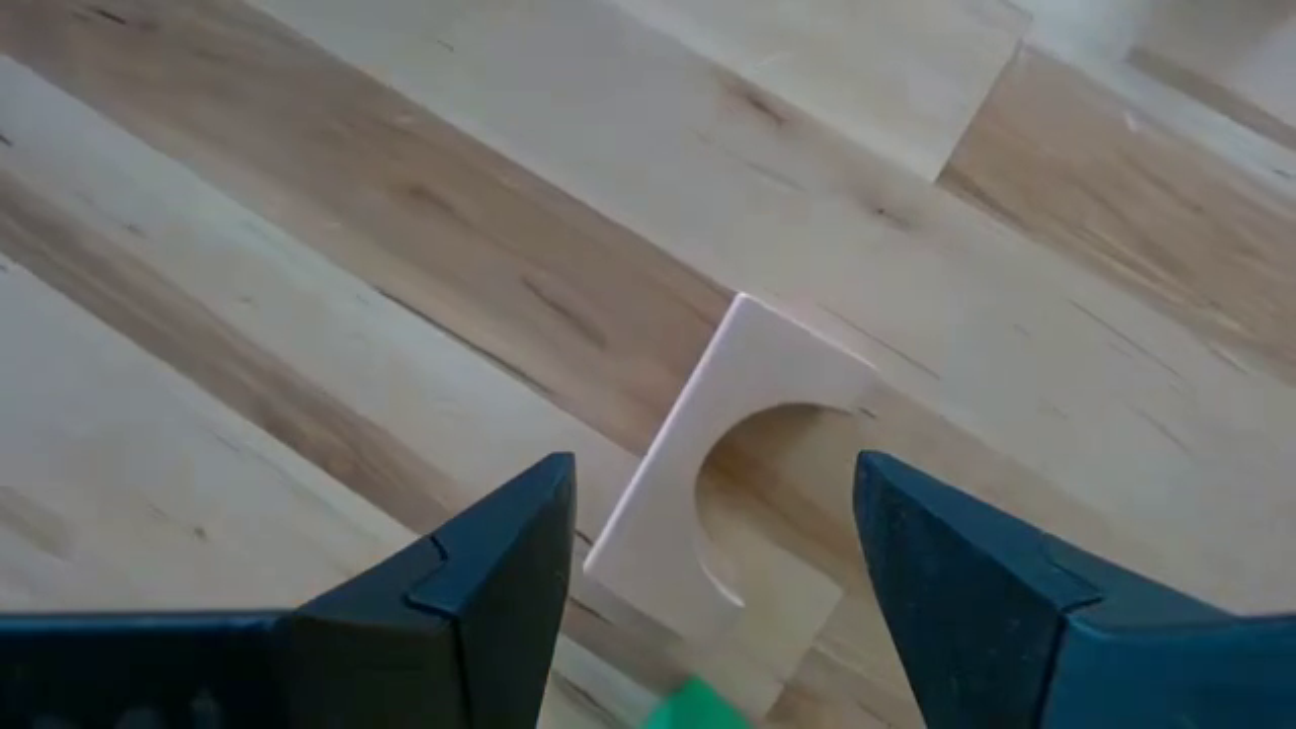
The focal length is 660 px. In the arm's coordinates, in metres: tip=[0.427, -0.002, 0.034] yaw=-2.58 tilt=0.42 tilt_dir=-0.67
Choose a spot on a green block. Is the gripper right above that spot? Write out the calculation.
Green block: pixel (703, 701)
Going straight down, the gripper lands at: (735, 453)
Gap right in the picture ~ -0.007 m
Gap up in the picture ~ -0.056 m
Picture right, in the arm's axes = (cos(yaw), sin(yaw)) = (cos(-2.58), sin(-2.58)) = (-0.846, -0.533)
Picture up, in the arm's axes = (-sin(yaw), cos(yaw)) = (0.533, -0.846)
Move = gap right * picture right + gap up * picture up = -0.007 * (-0.846, -0.533) + (-0.056) * (0.533, -0.846) = (-0.024, 0.051) m
Target = tip + move = (0.427, -0.002) + (-0.024, 0.051) = (0.403, 0.049) m
Distance to move = sqrt((-0.024)**2 + 0.051**2) = 0.056 m
Lined up (within 0.02 m)? 0.056 >= 0.02, so no
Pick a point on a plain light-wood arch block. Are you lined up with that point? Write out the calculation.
Plain light-wood arch block: pixel (772, 365)
Going straight down, the gripper lands at: (735, 453)
Gap right in the picture ~ 0.009 m
Gap up in the picture ~ 0.019 m
Picture right, in the arm's axes = (cos(yaw), sin(yaw)) = (cos(-2.58), sin(-2.58)) = (-0.846, -0.533)
Picture up, in the arm's axes = (-sin(yaw), cos(yaw)) = (0.533, -0.846)
Move = gap right * picture right + gap up * picture up = 0.009 * (-0.846, -0.533) + 0.019 * (0.533, -0.846) = (0.003, -0.021) m
Target = tip + move = (0.427, -0.002) + (0.003, -0.021) = (0.430, -0.023) m
Distance to move = sqrt(0.003**2 + (-0.021)**2) = 0.021 m
Lined up (within 0.02 m)? 0.021 >= 0.02, so no
